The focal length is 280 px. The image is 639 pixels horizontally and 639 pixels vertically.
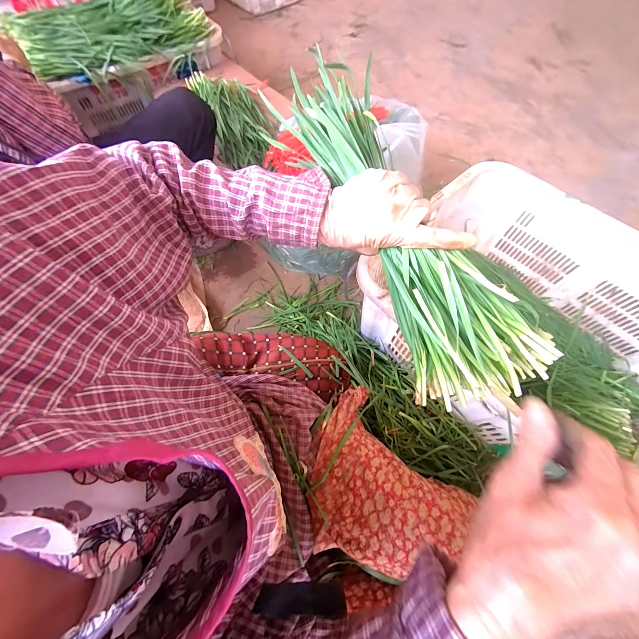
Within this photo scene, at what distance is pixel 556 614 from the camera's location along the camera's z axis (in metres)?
0.147

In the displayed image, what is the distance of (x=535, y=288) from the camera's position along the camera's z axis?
2.497 feet

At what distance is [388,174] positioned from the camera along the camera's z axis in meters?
0.278

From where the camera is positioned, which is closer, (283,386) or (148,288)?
(148,288)

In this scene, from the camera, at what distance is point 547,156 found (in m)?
1.180

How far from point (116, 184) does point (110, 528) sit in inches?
10.84

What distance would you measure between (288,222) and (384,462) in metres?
0.343

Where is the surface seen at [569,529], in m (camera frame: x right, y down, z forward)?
(0.132, 0.111, 0.149)

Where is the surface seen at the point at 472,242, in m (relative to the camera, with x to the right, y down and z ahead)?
(0.153, -0.076, 0.281)

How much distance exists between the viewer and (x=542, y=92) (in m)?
1.412

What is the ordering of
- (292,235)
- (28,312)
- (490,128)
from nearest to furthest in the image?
(28,312) < (292,235) < (490,128)

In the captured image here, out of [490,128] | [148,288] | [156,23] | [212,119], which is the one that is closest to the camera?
[148,288]

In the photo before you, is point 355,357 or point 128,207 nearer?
point 128,207

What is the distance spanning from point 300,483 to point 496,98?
192.2 centimetres

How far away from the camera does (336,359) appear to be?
0.587 m

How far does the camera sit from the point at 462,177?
615mm

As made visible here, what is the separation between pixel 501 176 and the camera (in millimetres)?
631

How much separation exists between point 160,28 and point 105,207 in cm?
109.3

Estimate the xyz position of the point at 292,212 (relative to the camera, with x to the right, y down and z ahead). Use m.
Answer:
(-0.028, -0.113, 0.298)

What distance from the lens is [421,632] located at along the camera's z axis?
0.168m

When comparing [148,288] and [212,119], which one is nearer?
[148,288]

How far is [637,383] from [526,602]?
0.865 metres

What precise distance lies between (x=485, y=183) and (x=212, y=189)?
639mm
